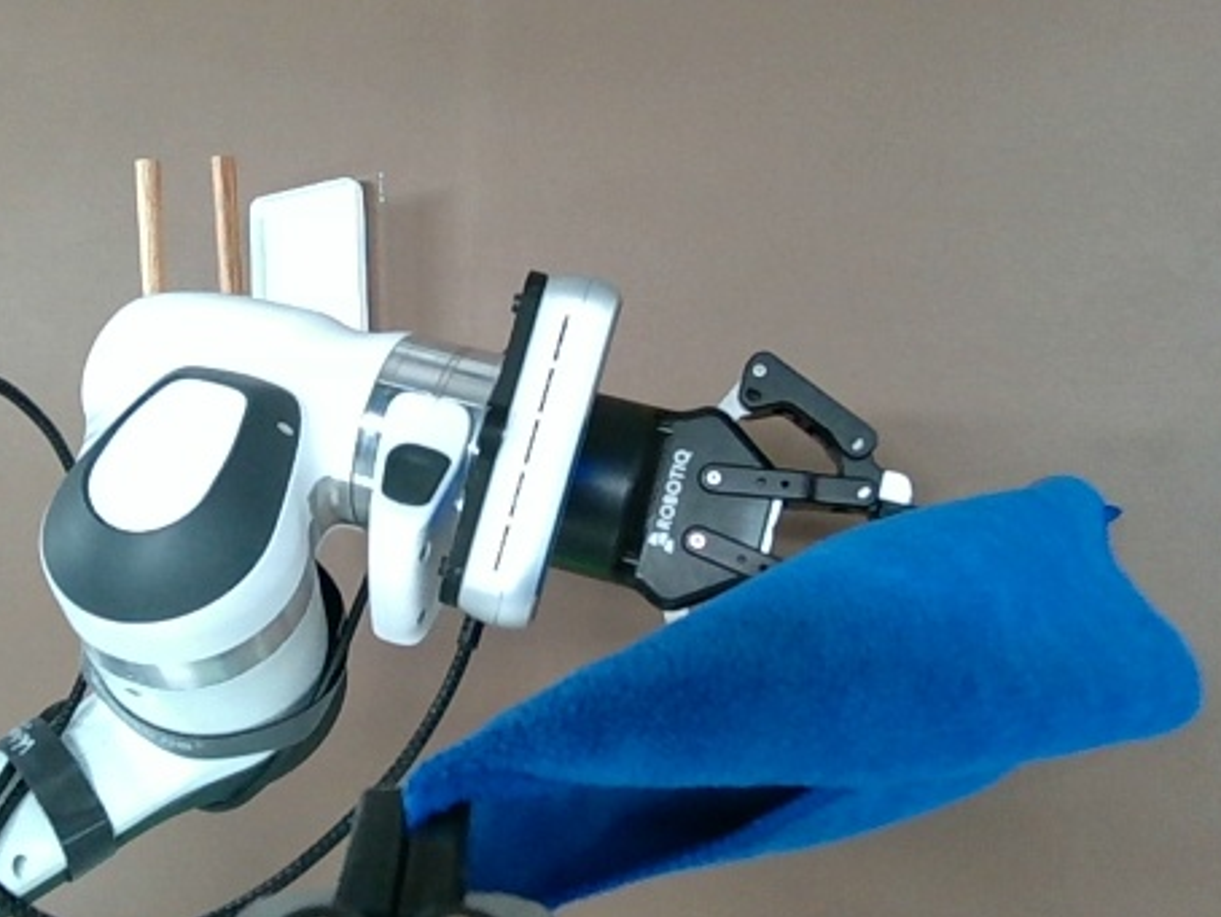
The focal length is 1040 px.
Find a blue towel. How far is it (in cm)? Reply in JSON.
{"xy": [956, 644], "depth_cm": 20.6}
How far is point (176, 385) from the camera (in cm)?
36.9
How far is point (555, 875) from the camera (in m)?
0.159
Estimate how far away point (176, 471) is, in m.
0.355
